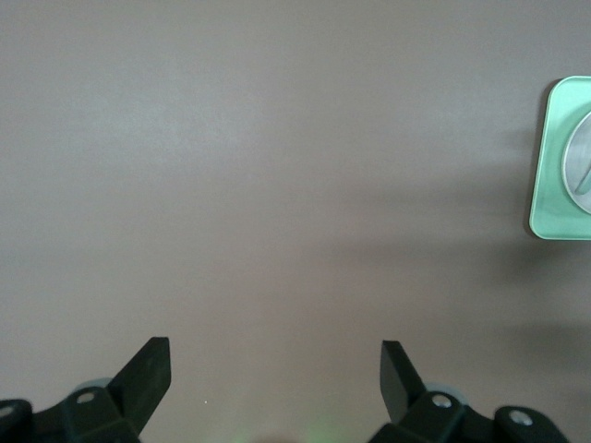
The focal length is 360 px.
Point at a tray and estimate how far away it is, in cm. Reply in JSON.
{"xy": [548, 174], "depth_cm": 59.6}
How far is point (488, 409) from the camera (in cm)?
67.9
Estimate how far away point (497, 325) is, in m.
0.65
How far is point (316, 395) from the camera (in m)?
0.67
